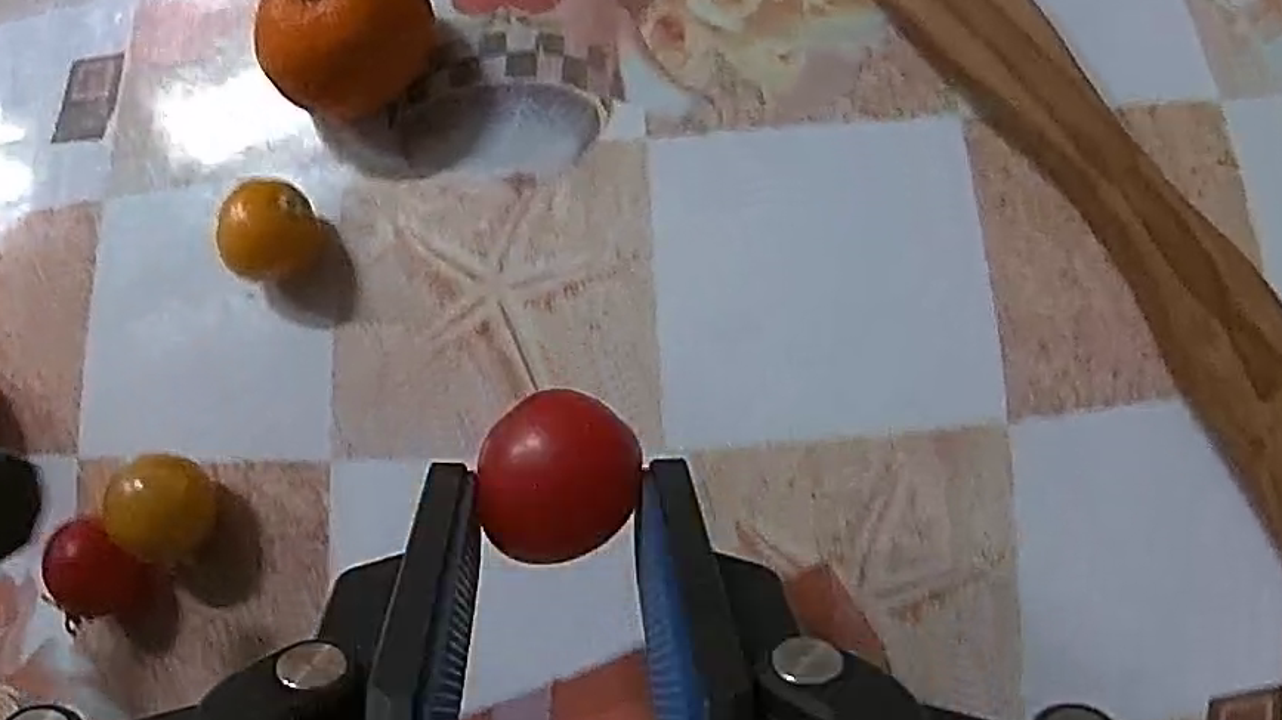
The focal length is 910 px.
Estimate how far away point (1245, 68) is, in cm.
16.0
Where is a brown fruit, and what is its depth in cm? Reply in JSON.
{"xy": [348, 18], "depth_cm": 17.2}
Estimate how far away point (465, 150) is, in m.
0.19
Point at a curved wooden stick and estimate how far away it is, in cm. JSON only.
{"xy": [1259, 386], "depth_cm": 13.3}
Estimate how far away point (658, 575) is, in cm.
9.7
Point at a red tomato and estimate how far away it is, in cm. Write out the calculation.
Pixel: (561, 459)
Opposite edges: (558, 391), (558, 561)
Size in the image = 561 - 391 = 170 px
Real size ≈ 2.2 cm
Distance from the camera = focal length · real size / size in the image = 910 · 2.2 / 170 = 11.8 cm
